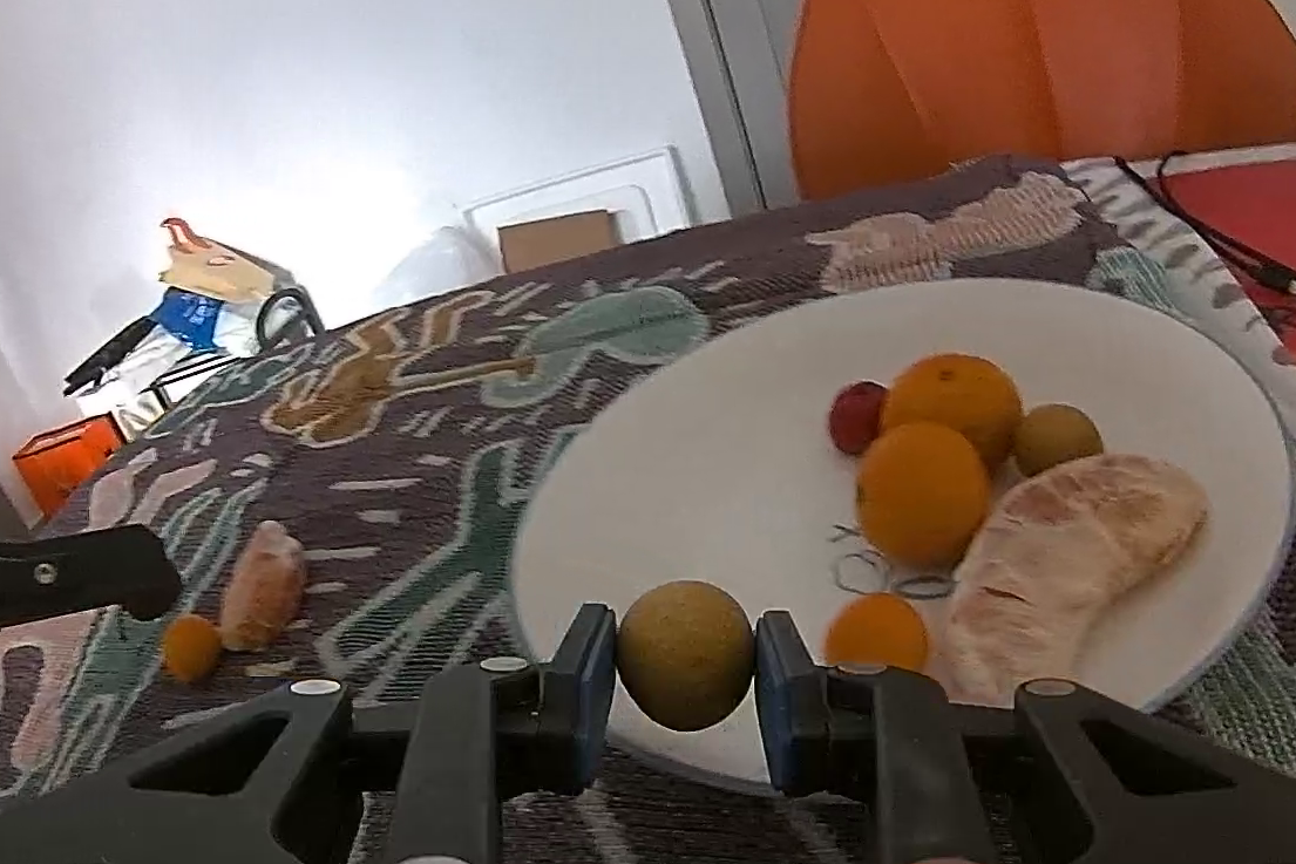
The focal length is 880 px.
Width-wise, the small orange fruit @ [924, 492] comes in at 0.035 m.
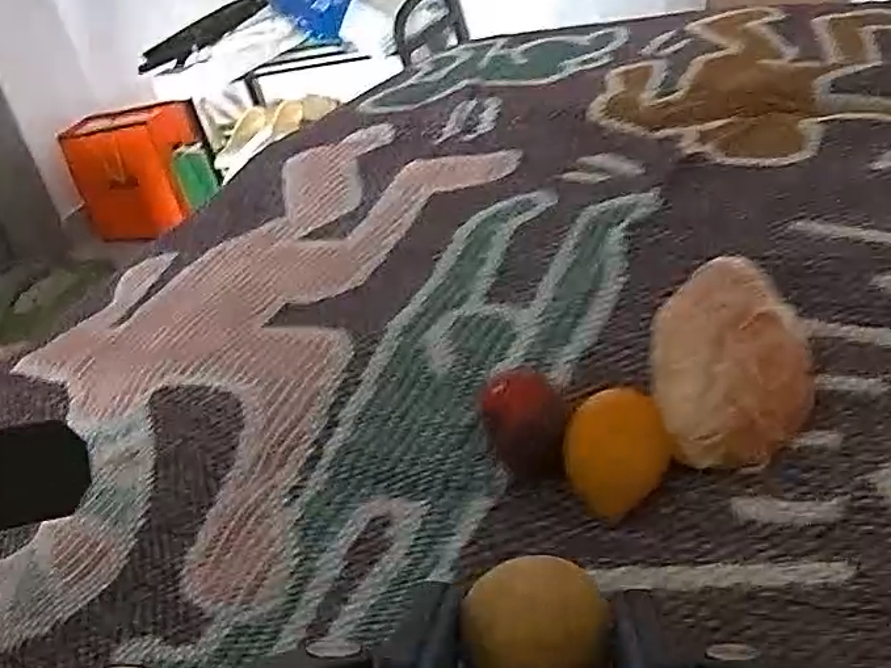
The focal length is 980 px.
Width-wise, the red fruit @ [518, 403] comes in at 0.018 m.
